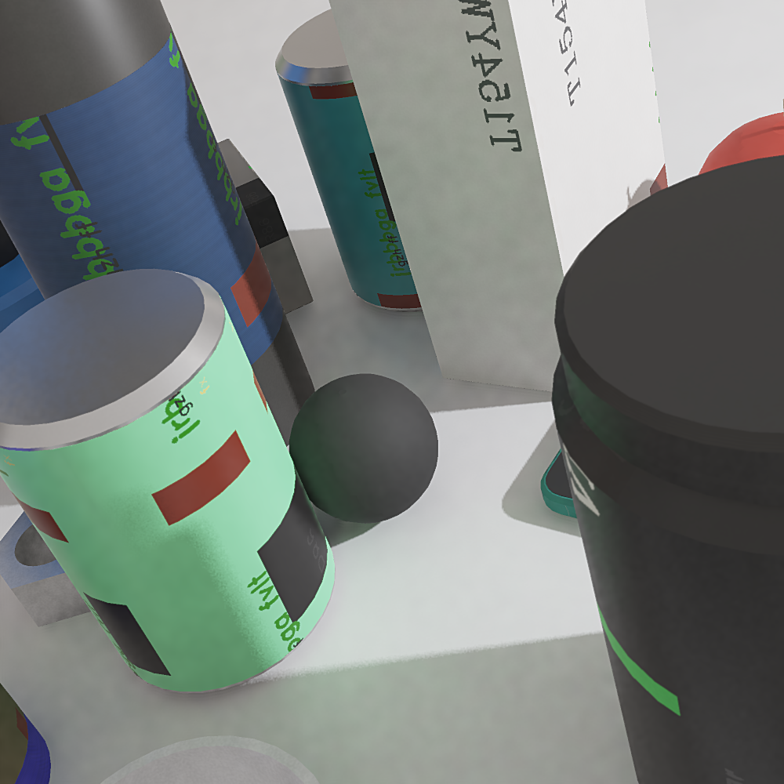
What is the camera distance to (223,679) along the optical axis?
32.9 cm

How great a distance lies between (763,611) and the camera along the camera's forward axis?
17.7cm

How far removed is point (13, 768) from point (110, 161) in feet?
0.581

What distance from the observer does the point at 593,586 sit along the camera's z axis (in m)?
0.226

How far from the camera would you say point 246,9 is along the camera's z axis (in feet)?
2.691

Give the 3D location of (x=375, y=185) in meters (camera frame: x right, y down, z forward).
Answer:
(-0.006, -0.078, 0.422)

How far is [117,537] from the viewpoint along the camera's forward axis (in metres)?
0.291

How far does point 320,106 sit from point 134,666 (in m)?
0.207

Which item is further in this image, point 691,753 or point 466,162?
point 466,162

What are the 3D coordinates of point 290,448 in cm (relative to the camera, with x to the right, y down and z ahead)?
(-3.3, 1.8, 36.0)

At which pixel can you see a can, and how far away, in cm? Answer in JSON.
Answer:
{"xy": [161, 478], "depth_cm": 28.3}

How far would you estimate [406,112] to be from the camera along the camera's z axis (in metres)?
0.348

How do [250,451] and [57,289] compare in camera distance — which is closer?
[250,451]

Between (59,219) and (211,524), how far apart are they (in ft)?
0.370

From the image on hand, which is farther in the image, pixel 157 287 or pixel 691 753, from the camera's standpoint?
pixel 157 287

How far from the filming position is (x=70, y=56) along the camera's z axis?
31.5cm

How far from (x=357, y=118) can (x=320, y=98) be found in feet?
0.051

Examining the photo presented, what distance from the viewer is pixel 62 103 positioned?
32.0 centimetres
